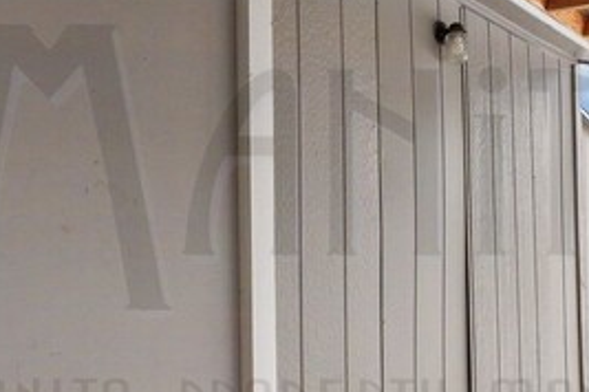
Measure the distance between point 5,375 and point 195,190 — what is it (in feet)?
2.31

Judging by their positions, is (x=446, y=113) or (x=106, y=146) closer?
(x=106, y=146)

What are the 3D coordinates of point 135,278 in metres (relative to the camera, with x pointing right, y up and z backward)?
(-0.43, -0.24, -1.82)

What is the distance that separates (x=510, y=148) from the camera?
3261 mm

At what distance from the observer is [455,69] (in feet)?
9.78

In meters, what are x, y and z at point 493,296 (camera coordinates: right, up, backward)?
(1.00, -0.50, -3.01)

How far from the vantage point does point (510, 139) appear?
327 cm

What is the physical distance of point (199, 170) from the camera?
1.99 metres

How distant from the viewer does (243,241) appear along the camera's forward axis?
79.9 inches

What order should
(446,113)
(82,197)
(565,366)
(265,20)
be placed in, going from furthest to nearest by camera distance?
(565,366) → (446,113) → (265,20) → (82,197)

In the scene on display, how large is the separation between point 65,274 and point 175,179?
1.35ft

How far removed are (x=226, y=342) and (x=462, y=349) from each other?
4.21ft

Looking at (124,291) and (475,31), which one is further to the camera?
(475,31)

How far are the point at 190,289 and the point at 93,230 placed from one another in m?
0.33

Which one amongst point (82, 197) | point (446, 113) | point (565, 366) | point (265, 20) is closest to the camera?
point (82, 197)

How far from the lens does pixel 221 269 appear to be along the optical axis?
2.00 m

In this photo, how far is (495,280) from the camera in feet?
9.99

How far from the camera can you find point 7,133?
1648 millimetres

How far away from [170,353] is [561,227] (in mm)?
2616

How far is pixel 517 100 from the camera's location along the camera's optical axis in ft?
11.0

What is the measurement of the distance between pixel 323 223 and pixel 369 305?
1.28 feet

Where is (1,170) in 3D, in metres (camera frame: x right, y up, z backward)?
(-0.67, 0.05, -1.62)

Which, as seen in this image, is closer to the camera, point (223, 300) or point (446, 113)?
point (223, 300)
